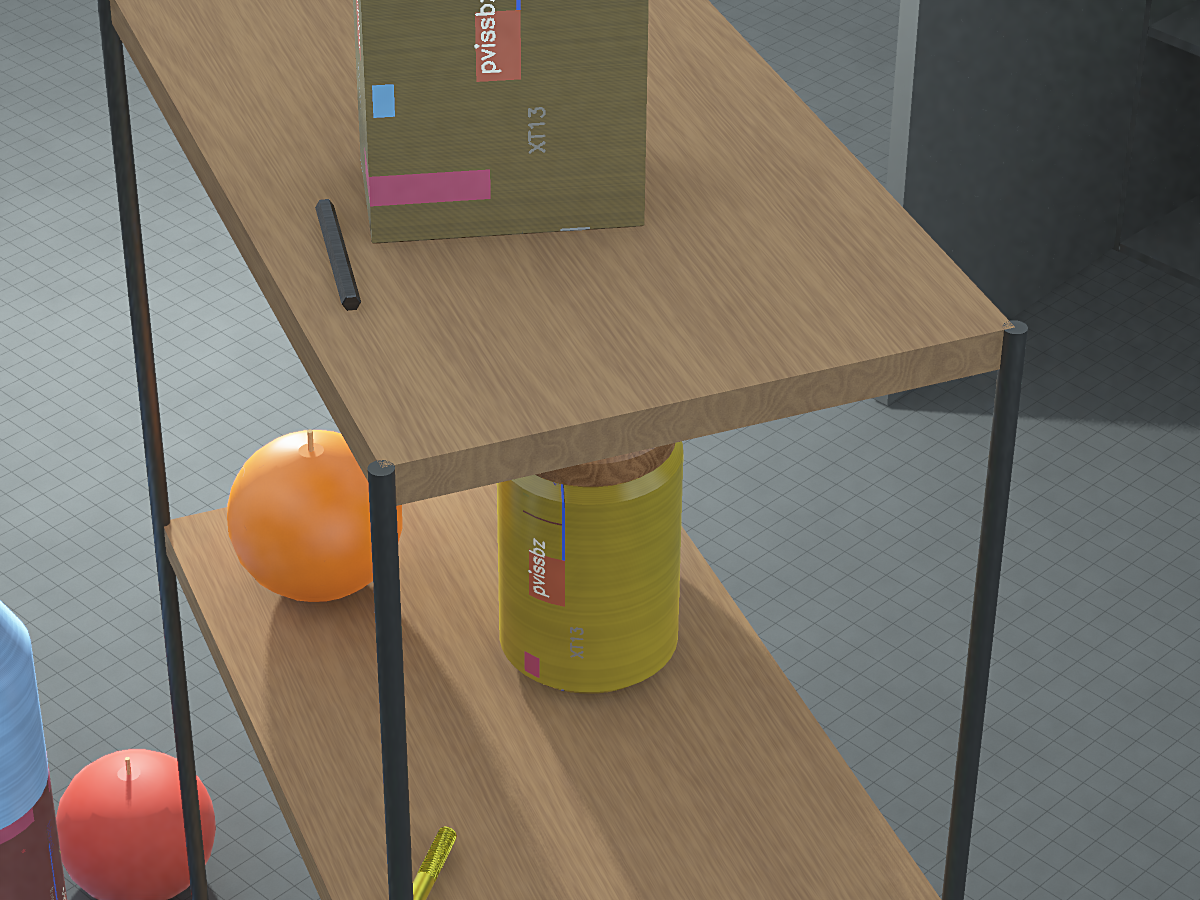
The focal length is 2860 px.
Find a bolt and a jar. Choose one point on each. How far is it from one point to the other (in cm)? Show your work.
Bolt: at (433, 863), depth ≈ 112.5 cm
Jar: at (592, 570), depth ≈ 117.6 cm
Gap across the image ≈ 12.9 cm
Depth gap = 117.6 − 112.5 = 5.1 cm
Total distance = √(gap across the image² + depth gap²) = √(12.9² + 5.1²) = 13.9 cm
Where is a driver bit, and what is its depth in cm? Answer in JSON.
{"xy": [338, 255], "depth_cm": 98.1}
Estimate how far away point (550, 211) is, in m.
1.000
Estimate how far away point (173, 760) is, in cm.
151.5
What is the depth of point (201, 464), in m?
1.850
